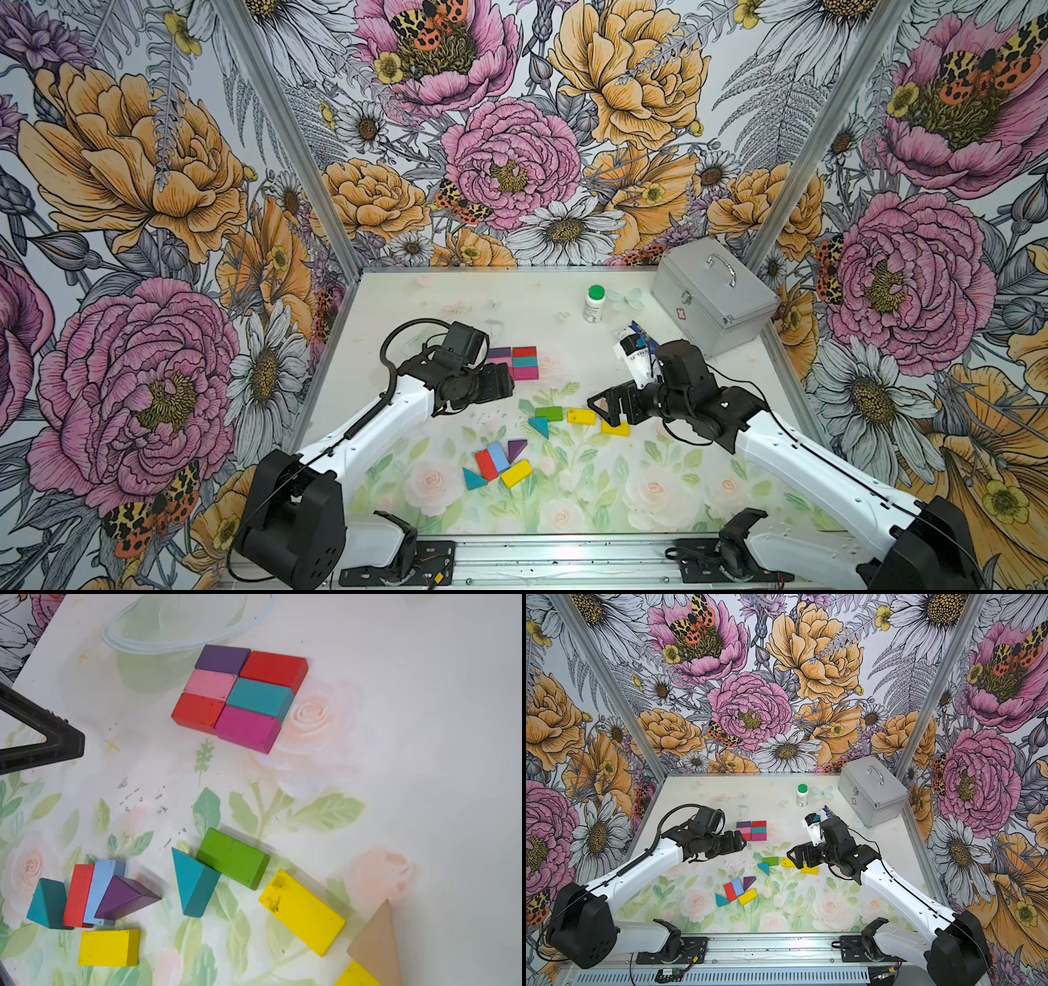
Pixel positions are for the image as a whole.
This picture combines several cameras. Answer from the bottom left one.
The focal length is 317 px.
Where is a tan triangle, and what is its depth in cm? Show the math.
Location: (379, 953)
Edge pixels: (349, 955), (396, 948)
Size in pixels = √((396 - 349)² + (955 - 948)²) = 48 px
Real size ≈ 2.8 cm
Depth = focal length × real size / size in pixels = 317 × 2.8 / 48 = 18.5 cm
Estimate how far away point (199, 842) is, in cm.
30.1
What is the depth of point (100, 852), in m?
0.351
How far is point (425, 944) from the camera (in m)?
0.207
